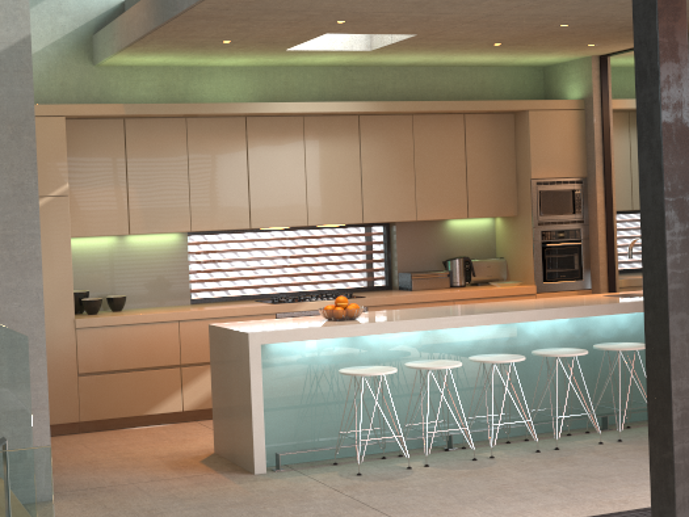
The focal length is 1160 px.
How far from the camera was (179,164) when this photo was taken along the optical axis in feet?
31.0

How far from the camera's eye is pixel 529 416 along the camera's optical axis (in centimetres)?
781

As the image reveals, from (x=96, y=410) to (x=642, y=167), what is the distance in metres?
5.93

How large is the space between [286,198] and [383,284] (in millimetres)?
1521

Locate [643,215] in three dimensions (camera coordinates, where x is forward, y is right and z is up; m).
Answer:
(4.03, 1.00, 0.15)

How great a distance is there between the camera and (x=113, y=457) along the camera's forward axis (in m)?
8.00

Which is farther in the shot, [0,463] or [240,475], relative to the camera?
[240,475]

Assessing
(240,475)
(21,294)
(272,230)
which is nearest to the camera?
(21,294)

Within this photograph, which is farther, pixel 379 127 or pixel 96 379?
pixel 379 127

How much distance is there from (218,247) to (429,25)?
2914mm

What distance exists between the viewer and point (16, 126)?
6.66m

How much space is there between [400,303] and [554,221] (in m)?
1.72

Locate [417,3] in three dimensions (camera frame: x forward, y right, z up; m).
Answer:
(7.48, 0.47, 1.64)

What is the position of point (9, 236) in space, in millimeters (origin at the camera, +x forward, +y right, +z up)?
(6661, -1962, 127)

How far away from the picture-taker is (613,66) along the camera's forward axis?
11.6 metres

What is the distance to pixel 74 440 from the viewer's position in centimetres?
866

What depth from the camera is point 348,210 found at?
33.1ft

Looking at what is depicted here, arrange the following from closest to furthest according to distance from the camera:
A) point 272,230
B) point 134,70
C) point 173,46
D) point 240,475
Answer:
point 240,475 → point 173,46 → point 134,70 → point 272,230

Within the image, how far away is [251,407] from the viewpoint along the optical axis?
7.33 metres

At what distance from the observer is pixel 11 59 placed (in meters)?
6.64

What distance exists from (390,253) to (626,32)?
9.56ft

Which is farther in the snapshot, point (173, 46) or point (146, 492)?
point (173, 46)

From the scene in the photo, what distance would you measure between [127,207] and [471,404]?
3.24 metres
